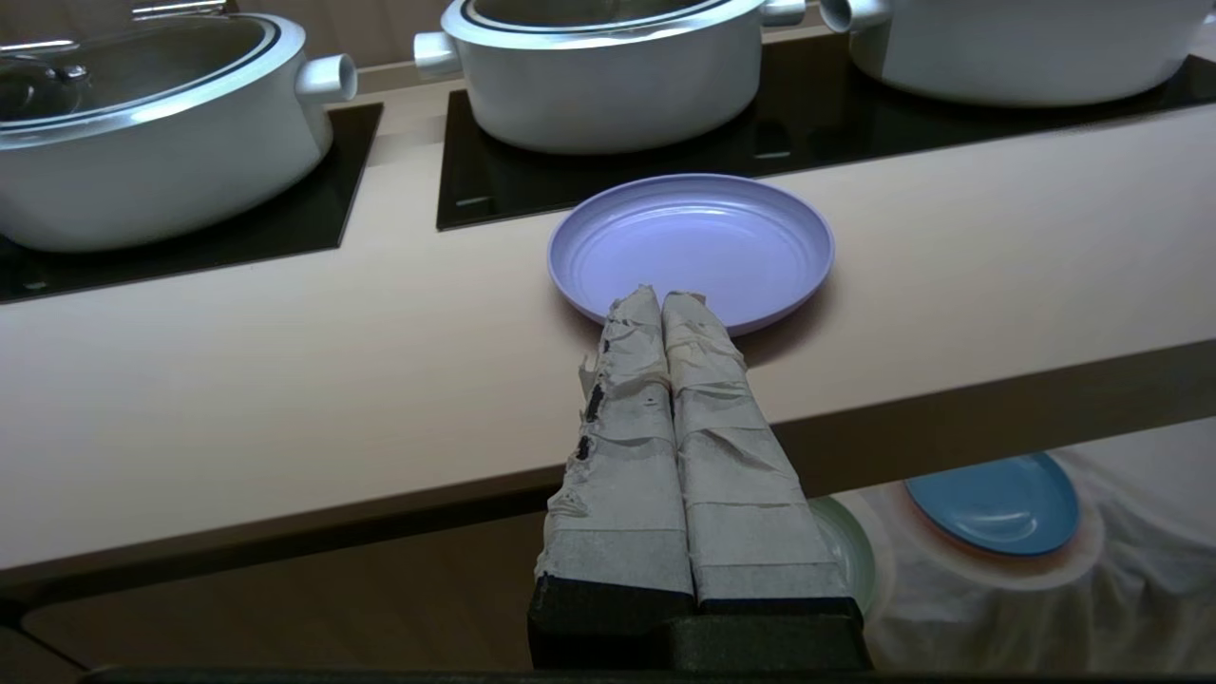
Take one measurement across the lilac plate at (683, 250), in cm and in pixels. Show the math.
True size ≈ 19.2 cm
Edges: (551, 236), (829, 266)
Size in pixels = √((829 − 551)² + (266 − 236)²) = 280 px
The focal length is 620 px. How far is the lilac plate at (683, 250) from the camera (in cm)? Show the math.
Depth = focal length × true size / size in pixels = 620 × 19.2 / 280 = 42.5 cm
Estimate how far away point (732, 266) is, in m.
0.43
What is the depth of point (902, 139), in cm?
58.3
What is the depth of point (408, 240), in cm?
52.2
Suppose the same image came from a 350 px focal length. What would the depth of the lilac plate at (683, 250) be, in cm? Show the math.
Depth = focal length × true size / size in pixels = 350 × 19.2 / 280 = 24.0 cm
